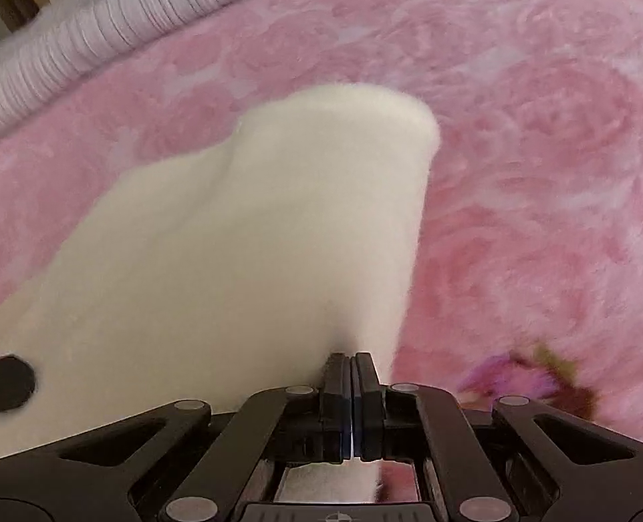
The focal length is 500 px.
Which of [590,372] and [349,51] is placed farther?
[349,51]

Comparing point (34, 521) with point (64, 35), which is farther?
point (64, 35)

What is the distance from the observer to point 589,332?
17.1cm

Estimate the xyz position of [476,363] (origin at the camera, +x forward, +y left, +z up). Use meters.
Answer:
(0.184, -0.060, -0.040)

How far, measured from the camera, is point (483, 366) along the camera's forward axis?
18.2 cm

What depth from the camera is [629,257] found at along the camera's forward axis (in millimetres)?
184

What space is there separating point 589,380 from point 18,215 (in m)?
0.559

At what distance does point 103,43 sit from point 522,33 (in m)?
0.610

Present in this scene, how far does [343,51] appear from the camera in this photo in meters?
0.426

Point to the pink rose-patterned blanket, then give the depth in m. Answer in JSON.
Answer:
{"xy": [607, 132], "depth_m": 0.237}

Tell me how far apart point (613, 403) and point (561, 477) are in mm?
114

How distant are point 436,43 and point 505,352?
0.956 feet

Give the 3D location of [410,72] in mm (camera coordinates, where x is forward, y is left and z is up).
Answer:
(360, -67, 145)

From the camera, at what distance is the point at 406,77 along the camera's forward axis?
0.356 meters

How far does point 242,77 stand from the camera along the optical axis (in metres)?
0.475

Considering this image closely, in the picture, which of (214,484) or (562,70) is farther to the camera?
(562,70)

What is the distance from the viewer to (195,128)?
17.36 inches

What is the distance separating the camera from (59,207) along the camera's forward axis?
17.73 inches
